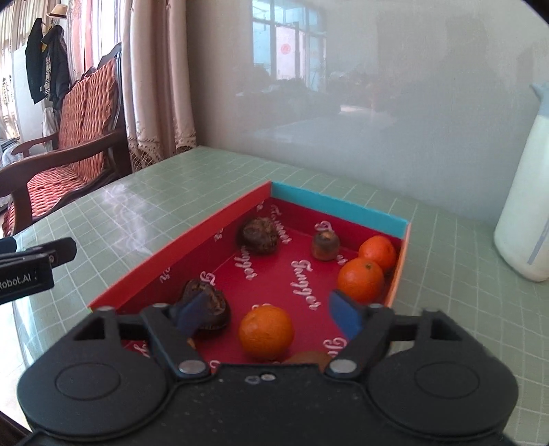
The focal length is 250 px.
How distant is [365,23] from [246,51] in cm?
28.2

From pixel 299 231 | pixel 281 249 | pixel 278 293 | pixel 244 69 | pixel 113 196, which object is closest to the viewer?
pixel 278 293

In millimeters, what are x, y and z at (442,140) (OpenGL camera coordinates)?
(290, 154, -332)

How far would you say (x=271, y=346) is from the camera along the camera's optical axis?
15.6 centimetres

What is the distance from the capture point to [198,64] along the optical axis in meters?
0.570

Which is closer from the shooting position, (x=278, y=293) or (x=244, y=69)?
(x=278, y=293)

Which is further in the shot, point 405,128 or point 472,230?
point 405,128

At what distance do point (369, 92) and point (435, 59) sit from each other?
0.141 m

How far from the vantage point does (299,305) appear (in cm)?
22.0

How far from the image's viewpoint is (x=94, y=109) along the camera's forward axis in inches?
29.90

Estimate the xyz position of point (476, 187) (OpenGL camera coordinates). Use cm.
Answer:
(35.2, 7.7, -32.2)

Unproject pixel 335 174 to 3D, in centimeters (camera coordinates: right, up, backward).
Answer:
(13.4, 11.8, -49.6)

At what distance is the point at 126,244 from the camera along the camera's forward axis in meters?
0.292

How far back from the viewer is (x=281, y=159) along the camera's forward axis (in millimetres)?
559

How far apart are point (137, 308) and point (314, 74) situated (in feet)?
1.570

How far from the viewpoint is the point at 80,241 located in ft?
0.973

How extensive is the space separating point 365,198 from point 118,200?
418 mm

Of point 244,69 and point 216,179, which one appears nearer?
point 216,179

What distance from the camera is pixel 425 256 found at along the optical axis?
0.886 feet

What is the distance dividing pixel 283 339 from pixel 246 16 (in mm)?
624

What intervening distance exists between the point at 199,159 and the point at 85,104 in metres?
0.956

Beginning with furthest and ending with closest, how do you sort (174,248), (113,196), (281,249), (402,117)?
1. (113,196)
2. (402,117)
3. (281,249)
4. (174,248)

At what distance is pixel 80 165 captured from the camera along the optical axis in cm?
99.1
